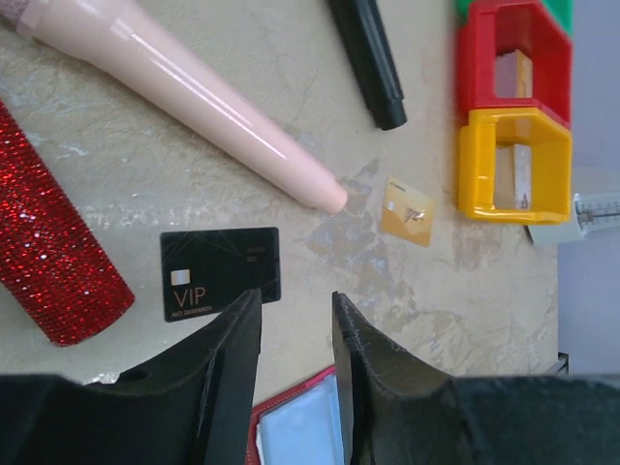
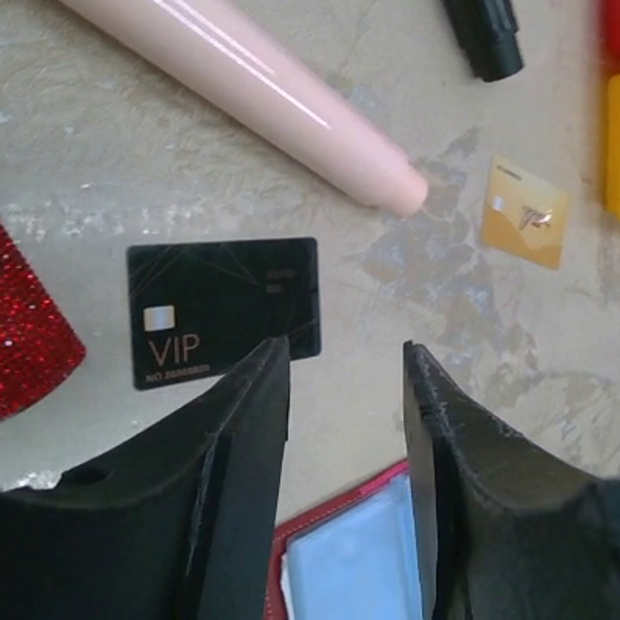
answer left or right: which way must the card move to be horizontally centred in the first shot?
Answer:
Right
